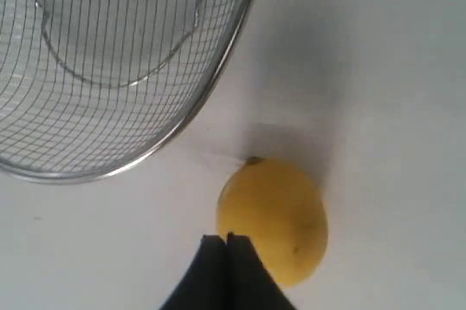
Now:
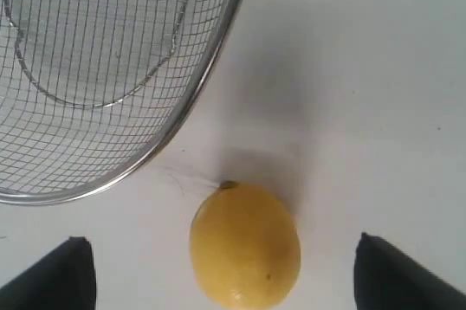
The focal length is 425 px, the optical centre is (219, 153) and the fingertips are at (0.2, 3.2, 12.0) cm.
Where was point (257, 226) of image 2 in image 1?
[284, 200]
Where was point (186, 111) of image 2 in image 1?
[210, 86]
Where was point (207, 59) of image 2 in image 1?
[231, 30]
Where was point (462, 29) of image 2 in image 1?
out of view
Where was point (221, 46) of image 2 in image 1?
[245, 14]
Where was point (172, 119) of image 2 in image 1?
[197, 94]
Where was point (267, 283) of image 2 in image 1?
[295, 256]
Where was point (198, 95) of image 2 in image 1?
[222, 69]
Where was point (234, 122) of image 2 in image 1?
[259, 98]
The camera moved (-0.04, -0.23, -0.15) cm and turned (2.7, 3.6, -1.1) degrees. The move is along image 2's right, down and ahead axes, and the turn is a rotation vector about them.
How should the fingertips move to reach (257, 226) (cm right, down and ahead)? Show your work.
Match in image 1: (284, 200)
Lens distortion: small
Corrected for the turn = (284, 200) rotated by (-2.7, -3.6, 1.1) degrees = (256, 221)
Disparity in y = 221 - 226 = -5 px, too small to triangulate
Depth by eye: about 20.7 cm
Right of the camera = (x - centre x) * depth / focal length = (257 - 219) * 20.7 / 425 = 1.9 cm
Down from the camera = (y - centre y) * depth / focal length = (226 - 153) * 20.7 / 425 = 3.6 cm
Offset = (right, down, depth) - fingertips = (1.9, 3.6, 20.7) - (0.2, 3.2, 12.0) = (1.7, 0.4, 8.7) cm
Between the fingers? no
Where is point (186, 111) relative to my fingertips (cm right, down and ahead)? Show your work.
Match in image 1: (210, 86)
Lens distortion: small
Corrected for the turn = (210, 86) rotated by (-2.7, -3.6, 1.1) degrees = (184, 106)
Disparity in y = 106 - 111 = -5 px, too small to triangulate
Depth by eye: about 18.9 cm
Right of the camera = (x - centre x) * depth / focal length = (186 - 219) * 18.9 / 425 = -1.5 cm
Down from the camera = (y - centre y) * depth / focal length = (111 - 153) * 18.9 / 425 = -1.9 cm
Offset = (right, down, depth) - fingertips = (-1.5, -1.9, 18.9) - (0.2, 3.2, 12.0) = (-1.7, -5.1, 6.9) cm
Between the fingers? no
